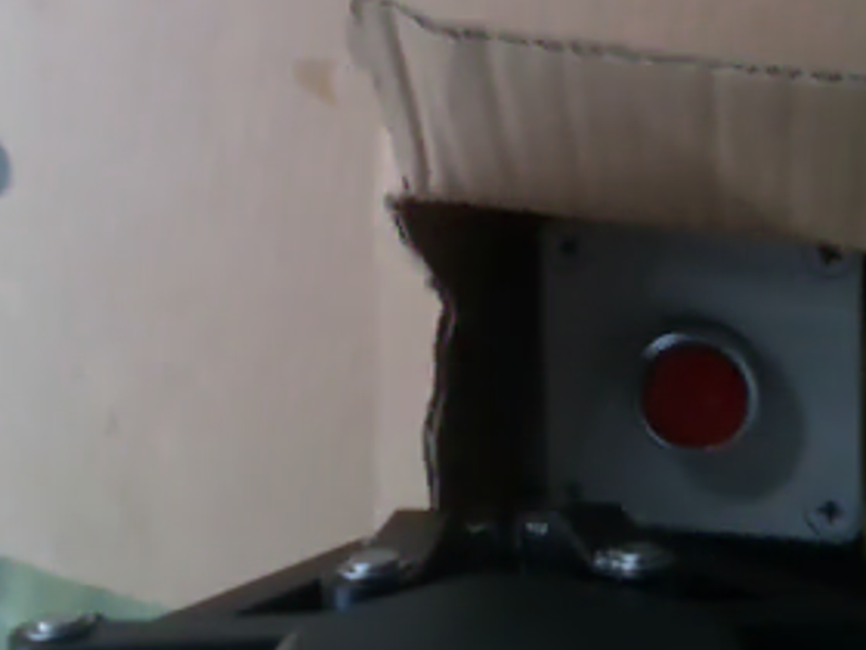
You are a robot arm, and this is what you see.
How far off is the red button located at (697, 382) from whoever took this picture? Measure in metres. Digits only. 0.29
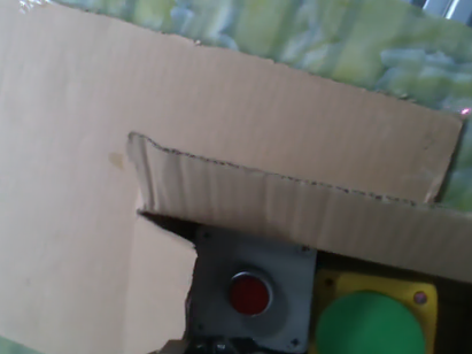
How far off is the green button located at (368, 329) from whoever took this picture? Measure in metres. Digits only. 0.29
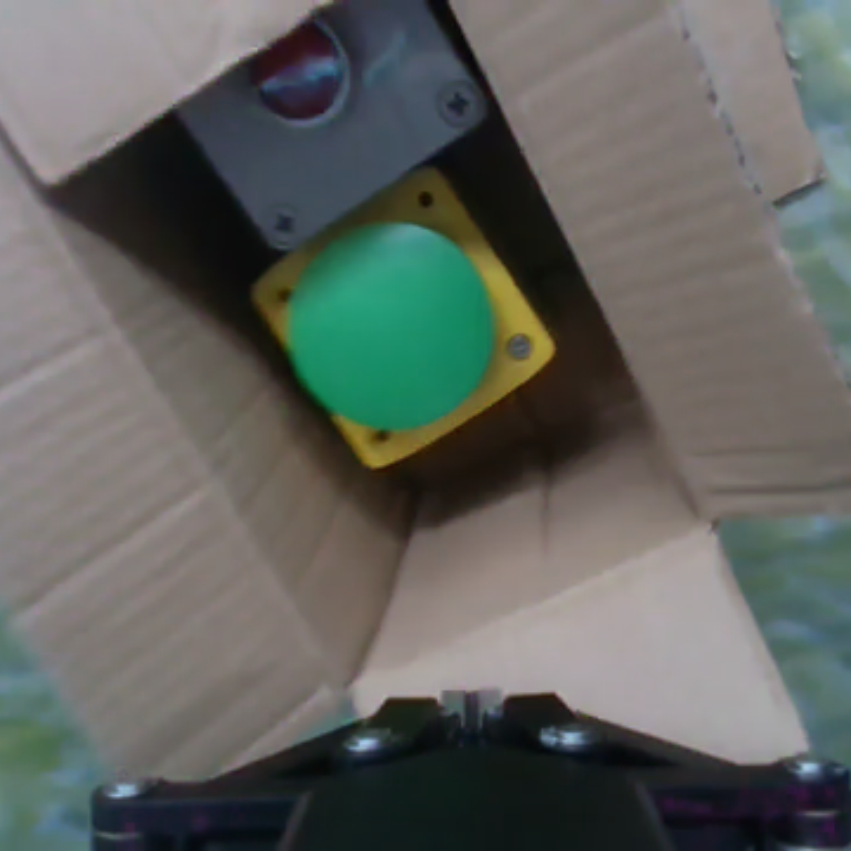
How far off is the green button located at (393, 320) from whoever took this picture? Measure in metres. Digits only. 0.30
